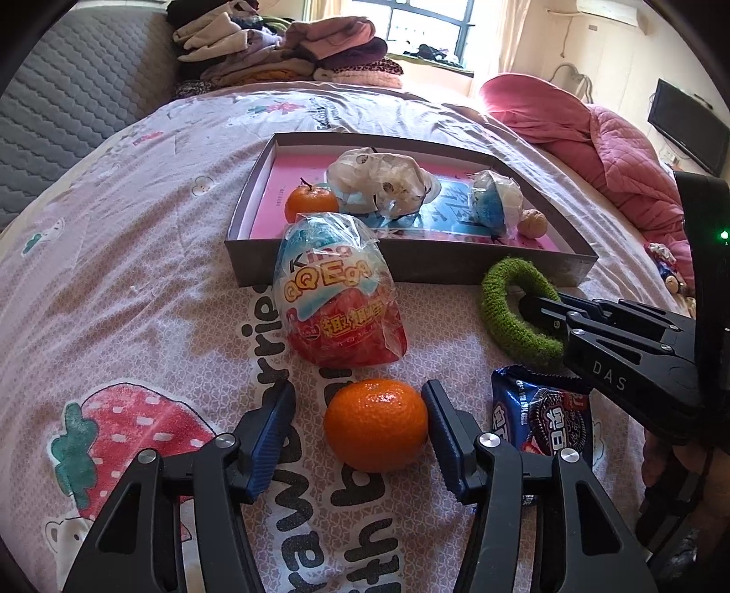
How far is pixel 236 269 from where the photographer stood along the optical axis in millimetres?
153

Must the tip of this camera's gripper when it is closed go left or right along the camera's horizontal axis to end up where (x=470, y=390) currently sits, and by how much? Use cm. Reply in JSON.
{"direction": "right", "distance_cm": 5.5}

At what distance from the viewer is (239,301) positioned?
6.01 inches

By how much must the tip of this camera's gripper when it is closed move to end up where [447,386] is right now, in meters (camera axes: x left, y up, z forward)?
(-0.043, -0.001, 0.001)

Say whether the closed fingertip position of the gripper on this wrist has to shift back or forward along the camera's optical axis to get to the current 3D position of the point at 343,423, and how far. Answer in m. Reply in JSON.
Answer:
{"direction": "back", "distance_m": 0.037}

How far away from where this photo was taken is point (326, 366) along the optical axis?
5.04 inches

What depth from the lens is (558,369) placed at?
13.8cm

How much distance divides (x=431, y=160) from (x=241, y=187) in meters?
0.237

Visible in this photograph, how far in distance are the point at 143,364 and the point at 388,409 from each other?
128 mm

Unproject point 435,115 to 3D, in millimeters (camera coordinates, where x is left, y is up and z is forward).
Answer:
(-175, 463, 524)

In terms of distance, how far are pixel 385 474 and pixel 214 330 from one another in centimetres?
11.2

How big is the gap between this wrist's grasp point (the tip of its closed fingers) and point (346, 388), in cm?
2.6

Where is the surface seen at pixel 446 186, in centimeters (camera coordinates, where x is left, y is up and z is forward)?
(-9.6, 14.2, 28.3)

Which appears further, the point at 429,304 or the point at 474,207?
the point at 474,207

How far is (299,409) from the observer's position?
11.7 cm

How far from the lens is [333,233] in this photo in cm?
11.4

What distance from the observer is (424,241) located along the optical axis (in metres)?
0.155

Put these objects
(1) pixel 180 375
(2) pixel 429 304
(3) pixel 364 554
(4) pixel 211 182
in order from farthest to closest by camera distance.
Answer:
(4) pixel 211 182
(2) pixel 429 304
(1) pixel 180 375
(3) pixel 364 554

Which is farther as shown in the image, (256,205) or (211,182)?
(211,182)

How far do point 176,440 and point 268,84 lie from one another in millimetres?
910

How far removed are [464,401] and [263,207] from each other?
0.675 ft

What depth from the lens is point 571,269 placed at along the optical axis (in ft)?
0.632

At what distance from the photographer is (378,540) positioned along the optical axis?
3.41 inches

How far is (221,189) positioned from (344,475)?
0.854 ft

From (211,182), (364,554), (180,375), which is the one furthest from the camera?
(211,182)

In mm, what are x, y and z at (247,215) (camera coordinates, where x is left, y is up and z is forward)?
(82, 71, 185)

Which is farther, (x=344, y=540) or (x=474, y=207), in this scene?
(x=474, y=207)
